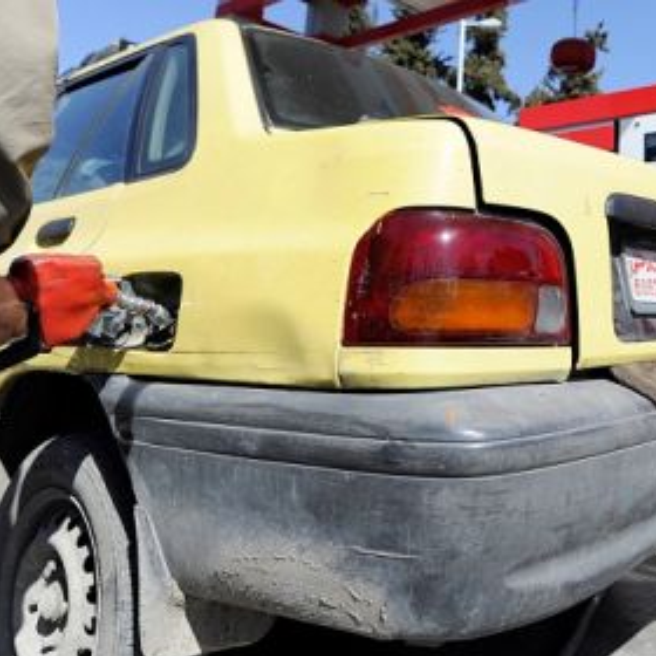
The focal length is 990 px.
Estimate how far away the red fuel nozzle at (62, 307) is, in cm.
139.0
